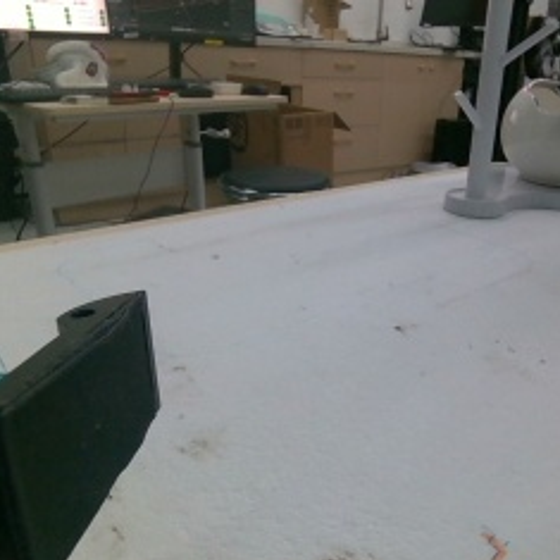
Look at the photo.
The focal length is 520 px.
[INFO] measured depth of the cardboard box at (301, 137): 222.4 centimetres
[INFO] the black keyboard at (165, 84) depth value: 165.6 centimetres
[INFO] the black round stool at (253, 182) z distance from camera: 140.6 centimetres
